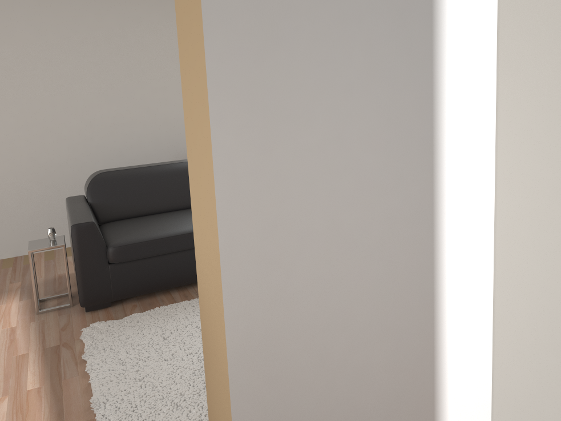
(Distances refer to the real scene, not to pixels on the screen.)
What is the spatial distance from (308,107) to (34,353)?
2654mm

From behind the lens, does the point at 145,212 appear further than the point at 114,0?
No

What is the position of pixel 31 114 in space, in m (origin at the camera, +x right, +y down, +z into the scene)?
(-2.29, -0.88, 4.56)

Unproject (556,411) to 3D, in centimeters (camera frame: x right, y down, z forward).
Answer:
(30, 21, 57)

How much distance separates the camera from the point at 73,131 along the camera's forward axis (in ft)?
15.6

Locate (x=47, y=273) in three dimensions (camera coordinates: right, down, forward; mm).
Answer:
(-1971, 527, 4358)

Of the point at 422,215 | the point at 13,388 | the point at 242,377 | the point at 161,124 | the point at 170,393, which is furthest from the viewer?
the point at 161,124

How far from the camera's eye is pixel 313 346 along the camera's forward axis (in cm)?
148

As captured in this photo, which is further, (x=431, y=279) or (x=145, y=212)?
(x=145, y=212)

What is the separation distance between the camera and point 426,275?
161 cm

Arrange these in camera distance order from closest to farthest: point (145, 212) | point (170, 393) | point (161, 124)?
point (170, 393) → point (145, 212) → point (161, 124)

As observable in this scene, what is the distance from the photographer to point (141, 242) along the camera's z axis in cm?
360

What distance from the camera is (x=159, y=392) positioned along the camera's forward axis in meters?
2.68

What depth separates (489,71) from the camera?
60.6 inches

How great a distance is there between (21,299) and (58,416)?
5.29 ft

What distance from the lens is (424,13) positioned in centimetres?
139

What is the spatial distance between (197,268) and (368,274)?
506mm

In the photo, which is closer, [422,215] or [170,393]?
[422,215]

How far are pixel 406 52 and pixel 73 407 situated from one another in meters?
2.35

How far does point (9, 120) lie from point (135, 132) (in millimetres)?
1109

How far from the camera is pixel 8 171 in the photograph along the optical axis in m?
4.60

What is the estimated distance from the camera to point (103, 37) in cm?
465

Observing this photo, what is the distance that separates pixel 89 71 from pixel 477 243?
4.14 metres
